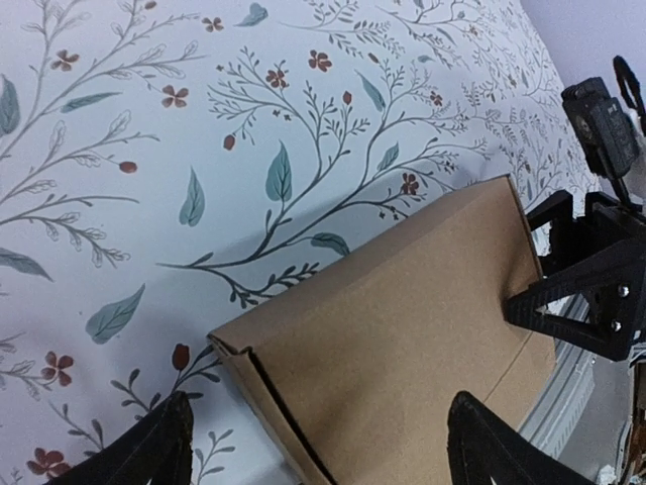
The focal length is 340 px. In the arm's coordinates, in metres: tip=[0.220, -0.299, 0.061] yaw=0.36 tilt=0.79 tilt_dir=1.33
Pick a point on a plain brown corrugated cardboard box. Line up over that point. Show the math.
Plain brown corrugated cardboard box: pixel (350, 366)
Spot straight below the gripper: (308, 408)
Error right in the image ≈ 0.016 m
Error up in the image ≈ 0.012 m
Image right, in the arm's axes = (cos(yaw), sin(yaw)) = (cos(0.36), sin(0.36)) = (0.936, 0.352)
Image up, in the arm's axes = (-sin(yaw), cos(yaw)) = (-0.352, 0.936)
Move = error right × image right + error up × image up = 0.016 × (0.936, 0.352) + 0.012 × (-0.352, 0.936) = (0.011, 0.017) m
Goal = tip + move = (0.220, -0.299) + (0.011, 0.017) = (0.231, -0.282) m
Distance to move = √(0.011² + 0.017²) = 0.02025 m
Lined up before the move (within 0.02 m)? 0.02025 ≥ 0.02, so no
